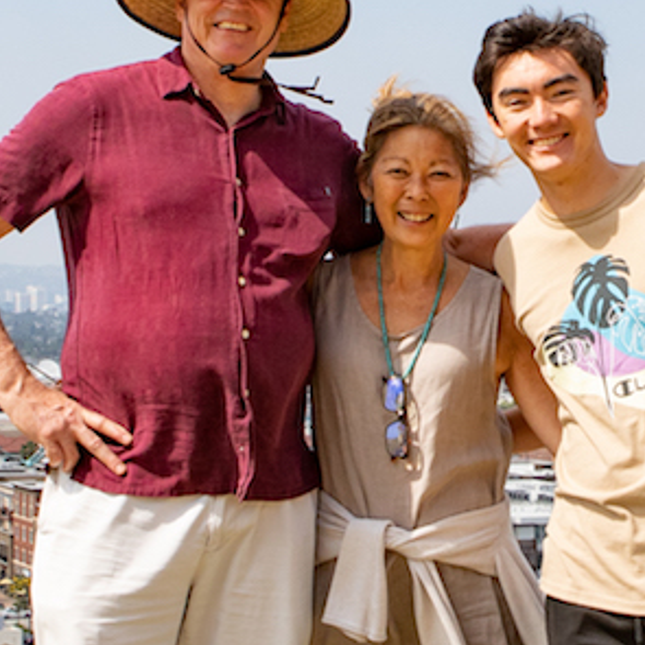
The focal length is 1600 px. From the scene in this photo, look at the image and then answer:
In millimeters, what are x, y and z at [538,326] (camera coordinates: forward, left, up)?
(2467, -334, -6)

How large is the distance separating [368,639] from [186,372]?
511 mm

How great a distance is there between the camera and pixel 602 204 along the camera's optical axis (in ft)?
8.04

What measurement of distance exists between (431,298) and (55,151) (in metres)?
0.64

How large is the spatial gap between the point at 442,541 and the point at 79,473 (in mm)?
582

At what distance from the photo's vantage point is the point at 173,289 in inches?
97.2

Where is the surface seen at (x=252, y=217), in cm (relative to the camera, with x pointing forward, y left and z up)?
(254, 11, 16)

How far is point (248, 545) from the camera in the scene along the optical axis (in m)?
2.49

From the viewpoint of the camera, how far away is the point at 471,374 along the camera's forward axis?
2.56 m

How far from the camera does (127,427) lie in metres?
2.47

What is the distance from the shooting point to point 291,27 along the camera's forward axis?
2.85 metres

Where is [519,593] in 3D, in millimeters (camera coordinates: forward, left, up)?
(2629, -326, -449)

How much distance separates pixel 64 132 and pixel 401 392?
66 cm

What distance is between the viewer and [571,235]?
2.47 m

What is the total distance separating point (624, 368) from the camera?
2.36 metres

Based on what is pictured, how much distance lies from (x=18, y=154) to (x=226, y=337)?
0.42 metres

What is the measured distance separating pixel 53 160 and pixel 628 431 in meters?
0.97

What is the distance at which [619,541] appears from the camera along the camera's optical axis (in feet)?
7.69
